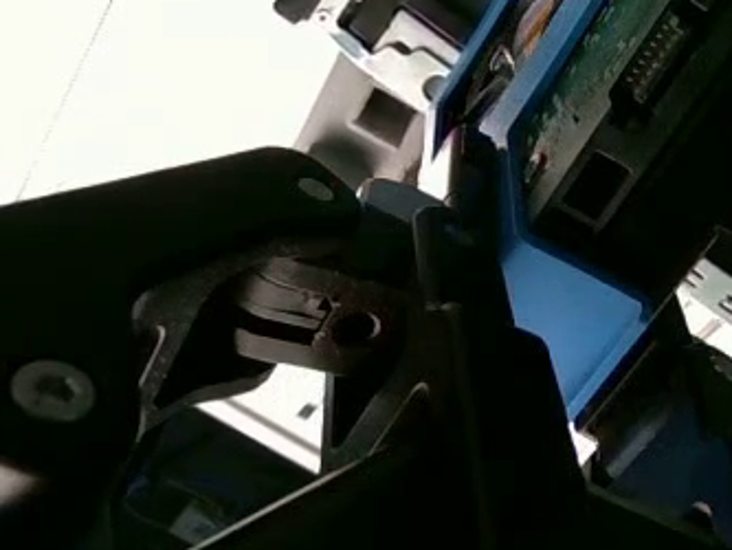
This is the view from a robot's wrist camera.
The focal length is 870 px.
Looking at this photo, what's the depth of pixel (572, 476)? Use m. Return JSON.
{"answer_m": 0.083}
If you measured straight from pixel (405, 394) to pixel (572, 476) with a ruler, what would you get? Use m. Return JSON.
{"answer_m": 0.023}
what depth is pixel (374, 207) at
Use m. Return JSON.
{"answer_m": 0.124}
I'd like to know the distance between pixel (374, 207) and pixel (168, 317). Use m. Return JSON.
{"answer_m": 0.040}
